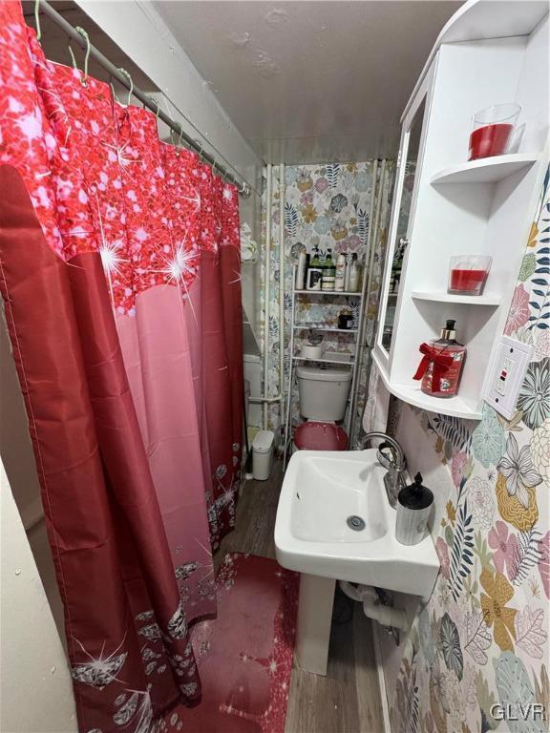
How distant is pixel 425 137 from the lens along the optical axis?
741mm

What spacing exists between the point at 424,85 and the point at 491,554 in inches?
44.6

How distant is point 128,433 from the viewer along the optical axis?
748 mm

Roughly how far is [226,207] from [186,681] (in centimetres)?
198

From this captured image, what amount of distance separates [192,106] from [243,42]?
0.29 meters

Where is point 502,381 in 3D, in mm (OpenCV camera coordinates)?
(457, 30, 597)

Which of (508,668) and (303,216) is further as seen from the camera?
(303,216)

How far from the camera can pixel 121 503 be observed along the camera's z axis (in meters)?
0.80

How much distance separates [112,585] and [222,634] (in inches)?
37.9

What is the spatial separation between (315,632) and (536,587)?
3.48 ft

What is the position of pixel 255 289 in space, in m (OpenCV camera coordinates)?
(-0.14, -0.57, 2.19)

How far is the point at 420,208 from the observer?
0.76m

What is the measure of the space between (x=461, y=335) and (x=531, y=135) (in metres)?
0.42

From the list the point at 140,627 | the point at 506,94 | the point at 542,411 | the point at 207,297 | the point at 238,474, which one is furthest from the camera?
the point at 238,474

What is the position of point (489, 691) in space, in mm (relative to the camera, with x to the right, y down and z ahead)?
(406, 616, 563)

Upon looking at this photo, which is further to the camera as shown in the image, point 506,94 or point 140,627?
point 140,627

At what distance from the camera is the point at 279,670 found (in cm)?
126

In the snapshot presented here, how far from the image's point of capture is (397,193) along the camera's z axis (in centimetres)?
101

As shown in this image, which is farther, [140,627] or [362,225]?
[362,225]

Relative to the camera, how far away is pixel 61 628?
32.8 inches

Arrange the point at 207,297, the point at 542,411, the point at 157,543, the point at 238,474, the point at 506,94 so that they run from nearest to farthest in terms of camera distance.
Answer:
the point at 542,411 < the point at 506,94 < the point at 157,543 < the point at 207,297 < the point at 238,474

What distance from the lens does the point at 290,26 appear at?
0.90 meters

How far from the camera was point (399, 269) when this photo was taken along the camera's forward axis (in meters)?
0.93
